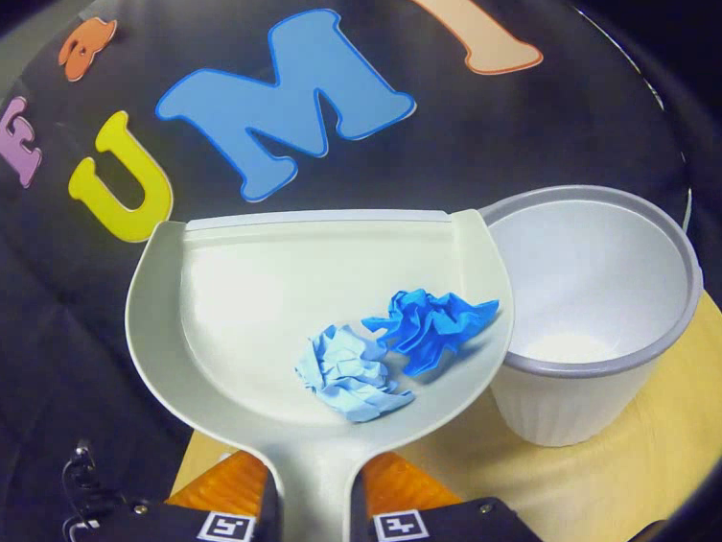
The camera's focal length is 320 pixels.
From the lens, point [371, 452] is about 9.7cm away.
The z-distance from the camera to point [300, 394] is 14.3cm.
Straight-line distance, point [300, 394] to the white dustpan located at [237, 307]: 6.6cm.
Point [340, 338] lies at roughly 15.3cm from the camera.
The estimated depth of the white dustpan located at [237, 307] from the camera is 16.1cm.
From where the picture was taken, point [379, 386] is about 14.2cm away.
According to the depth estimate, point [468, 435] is 31.7cm from the camera.
